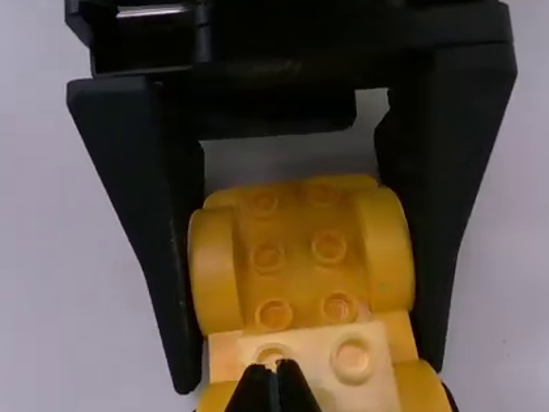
the point at <12, 323> distance to camera (centimetres):
15.3
the point at <187, 378> distance to camera (centimetres):
13.2
point-to-point distance the point at <282, 137>–the point at <22, 196> (centimetres):
9.2
depth of the point at <22, 196> (centimetres):
17.6
